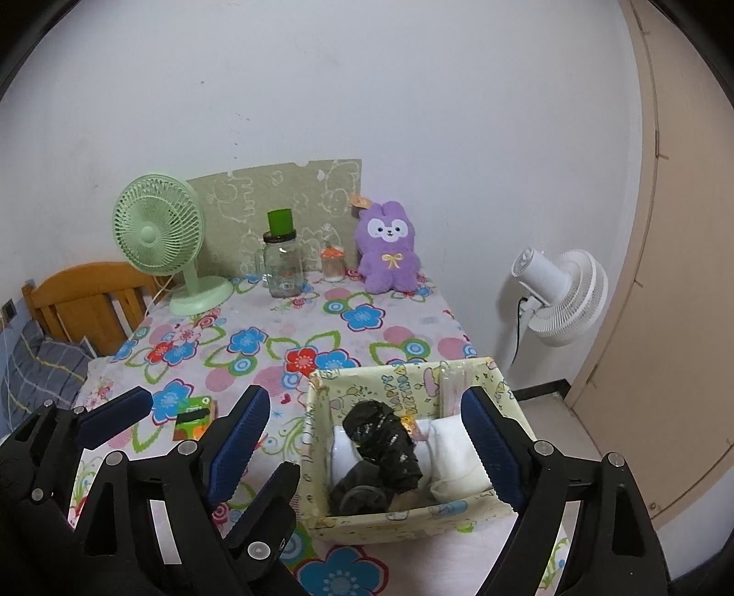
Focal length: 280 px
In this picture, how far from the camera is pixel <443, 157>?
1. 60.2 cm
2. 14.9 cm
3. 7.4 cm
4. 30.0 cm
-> 1. 60.2 cm
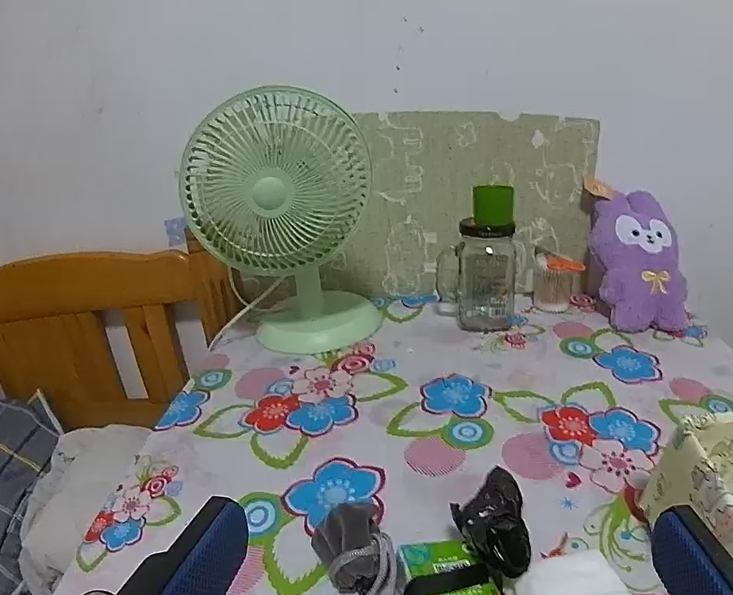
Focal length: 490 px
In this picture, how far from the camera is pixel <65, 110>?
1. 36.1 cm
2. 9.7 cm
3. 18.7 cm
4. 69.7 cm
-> 4. 69.7 cm
